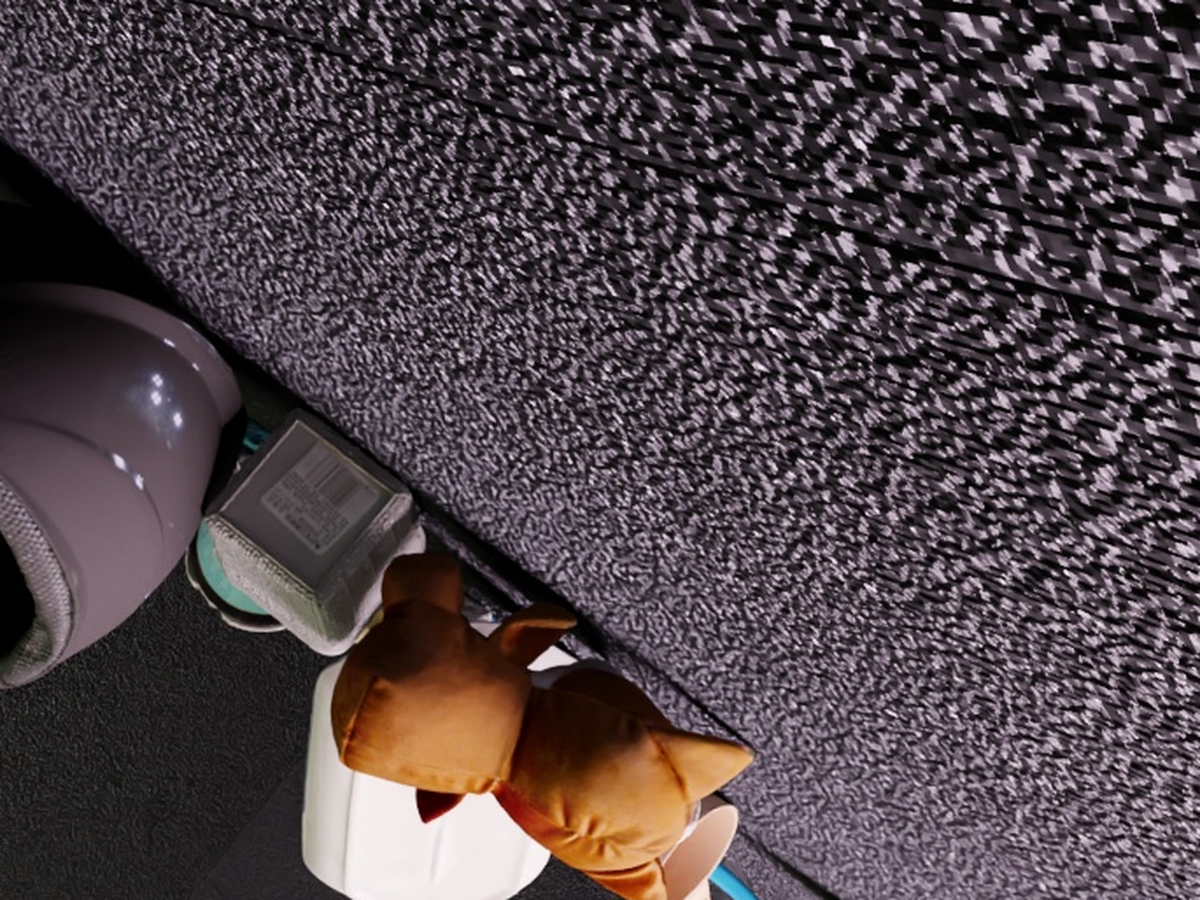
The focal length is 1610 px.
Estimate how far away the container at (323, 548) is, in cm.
84.5
